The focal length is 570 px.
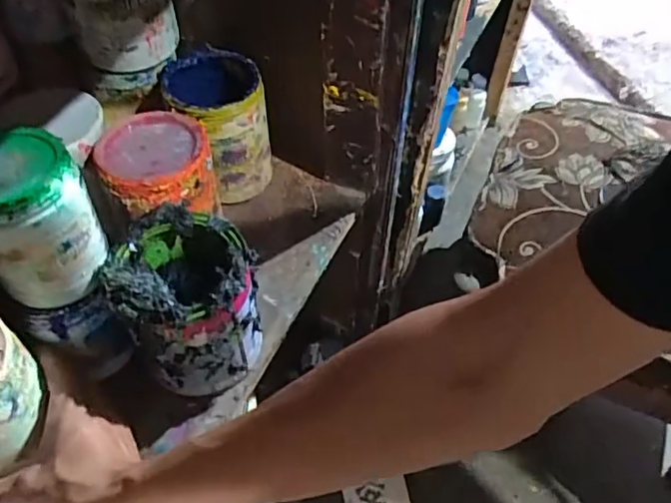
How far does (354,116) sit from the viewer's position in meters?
0.598

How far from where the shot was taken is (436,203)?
1183mm

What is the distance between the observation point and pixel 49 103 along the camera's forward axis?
0.569 m

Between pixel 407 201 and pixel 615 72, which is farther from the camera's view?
pixel 615 72

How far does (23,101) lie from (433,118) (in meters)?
0.434

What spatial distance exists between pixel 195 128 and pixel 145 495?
1.046 feet

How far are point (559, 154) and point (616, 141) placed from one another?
10.2 cm

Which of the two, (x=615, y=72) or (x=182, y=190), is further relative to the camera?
(x=615, y=72)

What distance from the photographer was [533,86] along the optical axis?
177.0 cm

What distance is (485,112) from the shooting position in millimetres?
1526

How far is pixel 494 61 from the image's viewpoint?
144.2cm

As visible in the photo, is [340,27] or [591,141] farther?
[591,141]

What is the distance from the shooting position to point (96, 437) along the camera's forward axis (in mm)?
403

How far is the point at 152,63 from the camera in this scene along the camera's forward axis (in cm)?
58.3

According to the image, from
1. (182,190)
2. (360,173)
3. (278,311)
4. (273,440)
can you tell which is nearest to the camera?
(273,440)

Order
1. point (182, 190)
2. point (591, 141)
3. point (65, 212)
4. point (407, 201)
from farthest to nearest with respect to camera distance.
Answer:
point (591, 141) → point (407, 201) → point (182, 190) → point (65, 212)

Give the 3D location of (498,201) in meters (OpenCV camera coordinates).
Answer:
(0.244, -0.075, 0.855)

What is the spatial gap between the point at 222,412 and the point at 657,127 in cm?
85.4

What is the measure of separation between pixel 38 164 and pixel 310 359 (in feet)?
2.106

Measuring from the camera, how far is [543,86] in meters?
1.786

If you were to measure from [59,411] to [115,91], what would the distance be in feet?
1.109

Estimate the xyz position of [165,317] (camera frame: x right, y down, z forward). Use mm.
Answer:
(-123, 48, 412)

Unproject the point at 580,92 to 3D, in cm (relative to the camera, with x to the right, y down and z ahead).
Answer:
(81.0, -52.6, 189.2)
